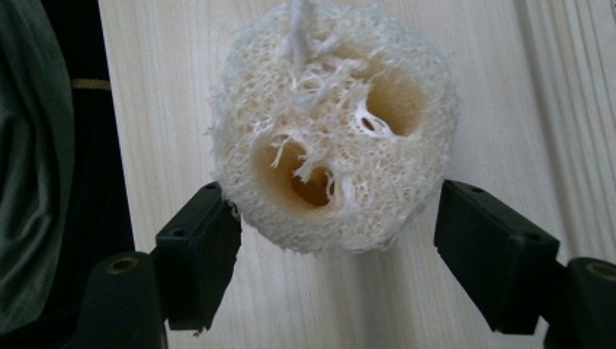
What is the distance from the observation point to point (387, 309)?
148mm

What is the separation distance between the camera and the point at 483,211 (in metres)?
0.077

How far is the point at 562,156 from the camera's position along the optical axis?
0.454 ft

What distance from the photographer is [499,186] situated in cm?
14.2

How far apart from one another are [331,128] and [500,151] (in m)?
0.107

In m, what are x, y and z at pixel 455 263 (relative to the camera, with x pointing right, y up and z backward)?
(0.041, -0.025, -0.087)

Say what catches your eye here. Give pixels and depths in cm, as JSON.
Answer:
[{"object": "loofah", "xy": [334, 131], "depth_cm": 7.4}]

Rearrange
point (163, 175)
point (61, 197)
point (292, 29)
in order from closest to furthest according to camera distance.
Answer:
point (292, 29) → point (163, 175) → point (61, 197)

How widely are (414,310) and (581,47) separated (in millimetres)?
139

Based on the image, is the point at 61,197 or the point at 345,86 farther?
the point at 61,197

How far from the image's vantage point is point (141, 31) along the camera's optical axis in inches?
6.65

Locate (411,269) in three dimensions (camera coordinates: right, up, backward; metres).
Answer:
(0.049, -0.044, -0.147)

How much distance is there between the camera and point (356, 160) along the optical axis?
74 millimetres

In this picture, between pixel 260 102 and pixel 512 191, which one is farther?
pixel 512 191

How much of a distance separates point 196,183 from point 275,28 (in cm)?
10.8

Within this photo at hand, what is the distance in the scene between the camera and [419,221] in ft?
0.482

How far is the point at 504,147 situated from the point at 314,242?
0.113m

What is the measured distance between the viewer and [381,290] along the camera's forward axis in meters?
0.149
